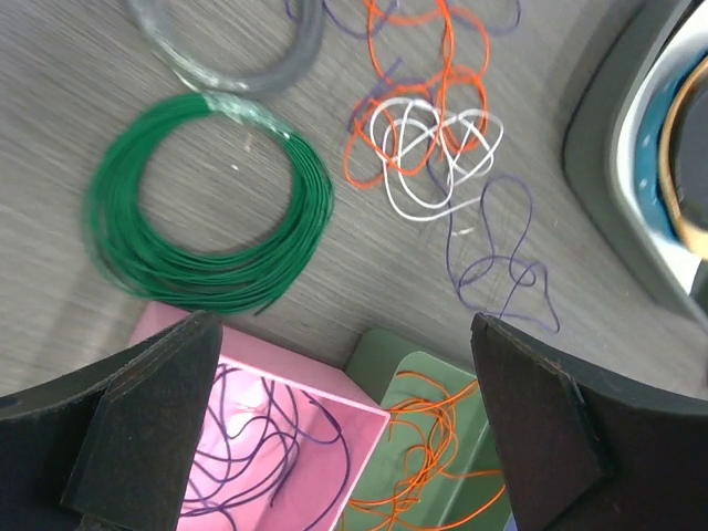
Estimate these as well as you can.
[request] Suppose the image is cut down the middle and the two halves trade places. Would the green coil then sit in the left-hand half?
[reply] no
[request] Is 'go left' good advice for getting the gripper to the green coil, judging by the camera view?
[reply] yes
